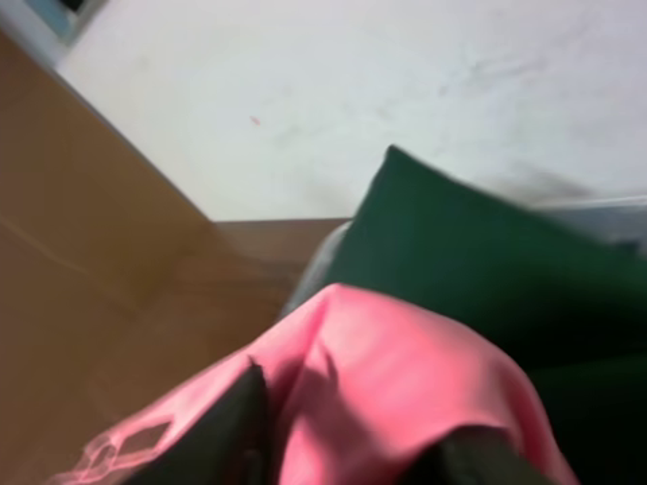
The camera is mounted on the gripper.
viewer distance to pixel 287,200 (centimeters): 61.9
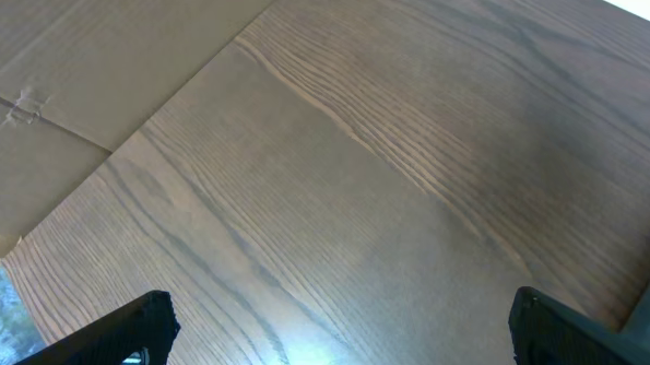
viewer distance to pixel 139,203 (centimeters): 48.6
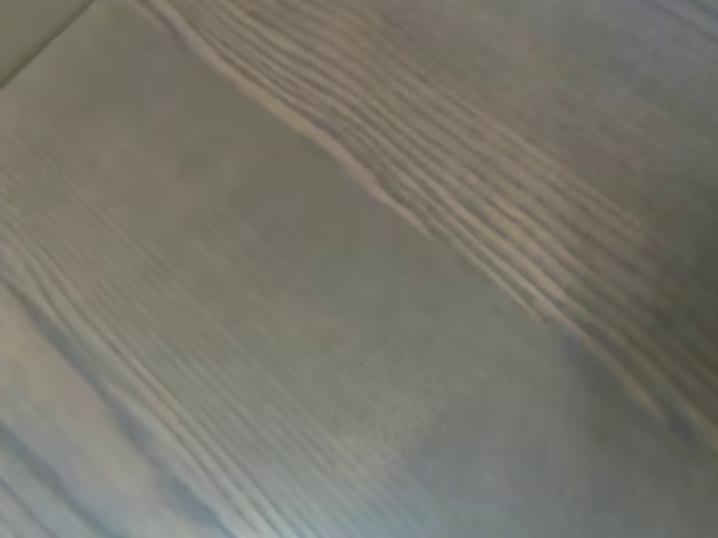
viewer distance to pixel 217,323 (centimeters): 44.4
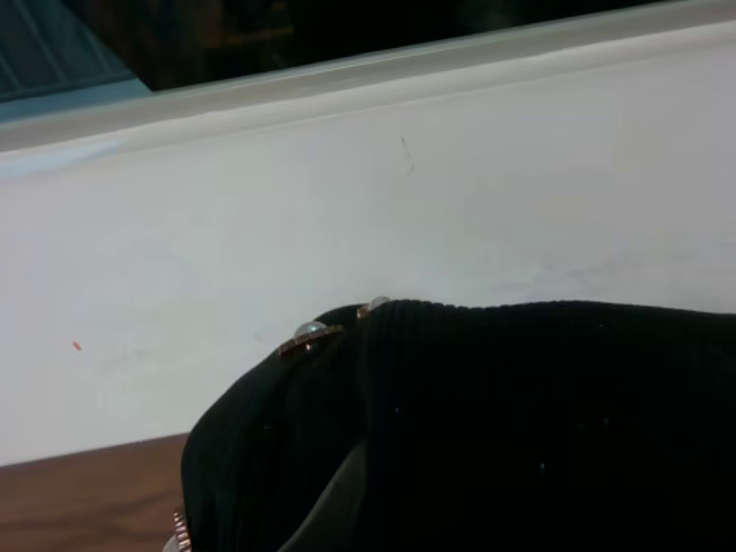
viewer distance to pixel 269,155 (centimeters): 41.5
